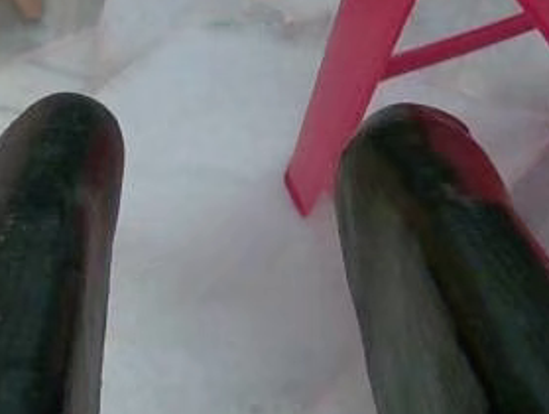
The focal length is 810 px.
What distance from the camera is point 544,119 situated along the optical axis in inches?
27.04

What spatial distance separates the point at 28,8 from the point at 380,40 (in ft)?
1.465

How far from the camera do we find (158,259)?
2.145ft

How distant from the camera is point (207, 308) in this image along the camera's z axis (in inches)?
25.20

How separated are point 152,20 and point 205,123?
0.408 ft

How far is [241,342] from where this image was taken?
24.82 inches

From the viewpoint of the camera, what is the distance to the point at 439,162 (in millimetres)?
85

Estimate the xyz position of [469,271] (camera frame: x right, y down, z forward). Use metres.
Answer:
(0.016, 0.005, 0.071)

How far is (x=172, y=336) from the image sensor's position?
633 mm

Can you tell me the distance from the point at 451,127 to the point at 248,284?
0.554 m

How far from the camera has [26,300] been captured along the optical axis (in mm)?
61

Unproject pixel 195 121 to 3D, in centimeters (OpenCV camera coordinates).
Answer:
(-7.0, -7.6, 70.0)

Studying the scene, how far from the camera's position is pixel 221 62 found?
0.722m

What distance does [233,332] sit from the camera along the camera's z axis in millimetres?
633

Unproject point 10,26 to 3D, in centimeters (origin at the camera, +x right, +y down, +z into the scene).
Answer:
(-25.7, -17.5, 74.4)
